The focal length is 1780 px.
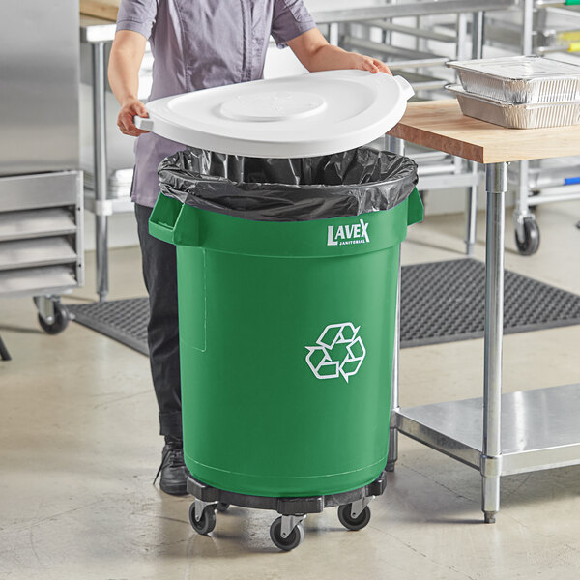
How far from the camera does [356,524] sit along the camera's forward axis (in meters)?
4.11

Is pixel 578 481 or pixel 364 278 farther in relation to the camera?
pixel 578 481

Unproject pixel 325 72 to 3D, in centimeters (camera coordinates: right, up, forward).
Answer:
(8, 52, 427)

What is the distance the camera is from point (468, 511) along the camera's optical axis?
4272mm

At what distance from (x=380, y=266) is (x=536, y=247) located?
3.84m

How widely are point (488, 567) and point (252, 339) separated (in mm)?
729

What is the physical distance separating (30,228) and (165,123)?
2260 mm

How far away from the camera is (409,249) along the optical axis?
7723 mm

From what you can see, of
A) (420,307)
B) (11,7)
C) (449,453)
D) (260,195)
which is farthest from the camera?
(420,307)

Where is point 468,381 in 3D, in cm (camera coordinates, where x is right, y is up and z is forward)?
(56, -29, 556)

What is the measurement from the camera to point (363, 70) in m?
4.25

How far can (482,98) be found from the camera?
4.02 metres

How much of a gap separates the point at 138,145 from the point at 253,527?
0.96 metres

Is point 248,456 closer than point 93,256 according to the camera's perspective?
Yes

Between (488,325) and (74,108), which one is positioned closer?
(488,325)

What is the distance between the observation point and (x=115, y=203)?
660cm

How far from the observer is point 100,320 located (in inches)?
252

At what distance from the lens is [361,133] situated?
3.57 meters

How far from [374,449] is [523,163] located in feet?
11.3

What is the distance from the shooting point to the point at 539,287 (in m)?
6.94

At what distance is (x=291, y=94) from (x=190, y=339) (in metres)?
0.60

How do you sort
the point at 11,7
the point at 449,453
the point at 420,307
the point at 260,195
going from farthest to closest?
the point at 420,307 > the point at 11,7 > the point at 449,453 > the point at 260,195

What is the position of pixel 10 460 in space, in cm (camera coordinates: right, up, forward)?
(-74, -45, 470)
